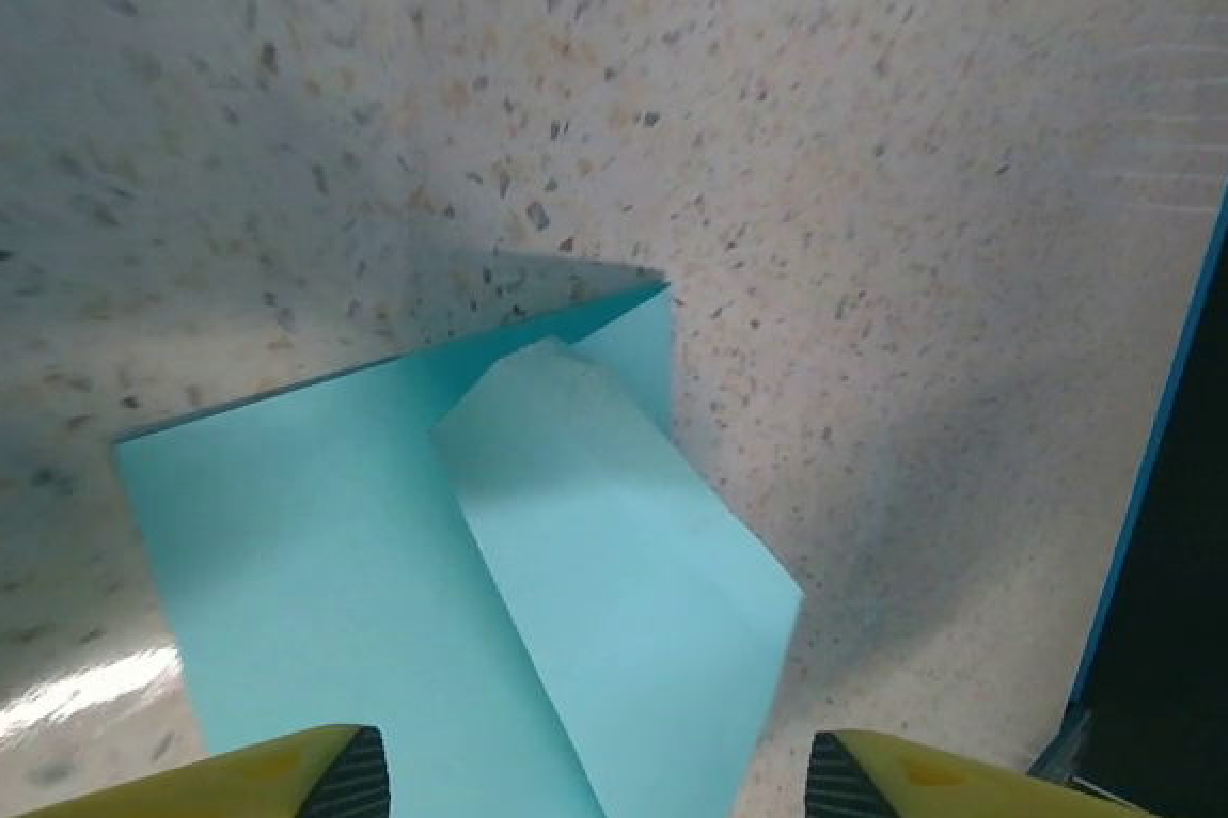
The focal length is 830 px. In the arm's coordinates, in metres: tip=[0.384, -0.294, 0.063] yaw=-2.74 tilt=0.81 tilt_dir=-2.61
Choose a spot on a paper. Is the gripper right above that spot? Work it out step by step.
Paper: pixel (344, 579)
Going straight down, the gripper lands at: (365, 603)
Error right in the picture ~ -0.003 m
Error up in the picture ~ 0.006 m
Picture right, in the arm's axes = (cos(yaw), sin(yaw)) = (cos(-2.74), sin(-2.74)) = (-0.920, -0.391)
Picture up, in the arm's axes = (-sin(yaw), cos(yaw)) = (0.391, -0.920)
Move = error right * picture right + error up * picture up = -0.003 * (-0.920, -0.391) + 0.006 * (0.391, -0.920) = (0.005, -0.004) m
Target = tip + move = (0.384, -0.294) + (0.005, -0.004) = (0.389, -0.298) m
Distance to move = sqrt(0.005**2 + (-0.004)**2) = 0.006 m
Lined up (within 0.02 m)? 0.006 < 0.02, so yes
